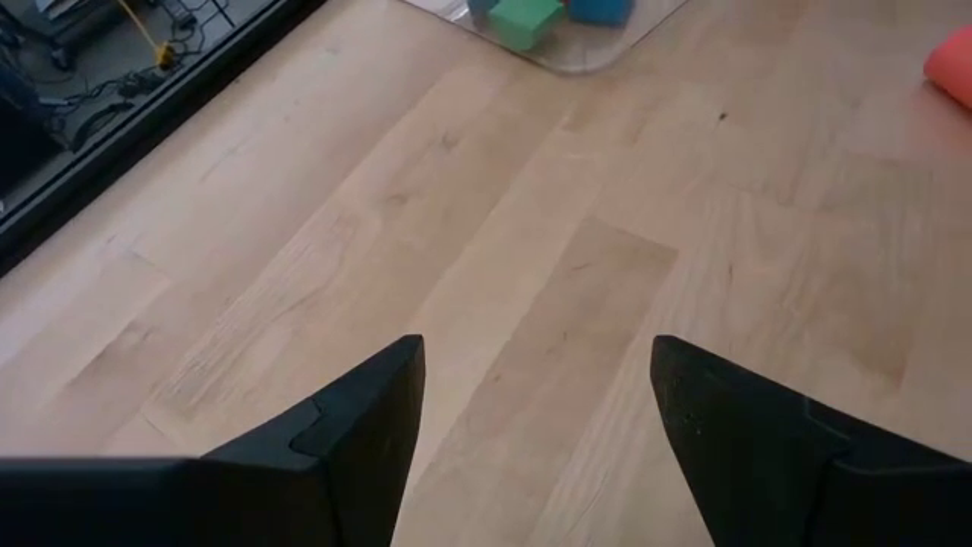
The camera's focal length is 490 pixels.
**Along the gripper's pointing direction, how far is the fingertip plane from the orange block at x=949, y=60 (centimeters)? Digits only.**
16.1

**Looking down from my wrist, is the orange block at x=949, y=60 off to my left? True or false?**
false

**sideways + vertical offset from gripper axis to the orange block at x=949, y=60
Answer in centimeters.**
21.0 right / 7.4 up

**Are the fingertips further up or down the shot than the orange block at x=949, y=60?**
down

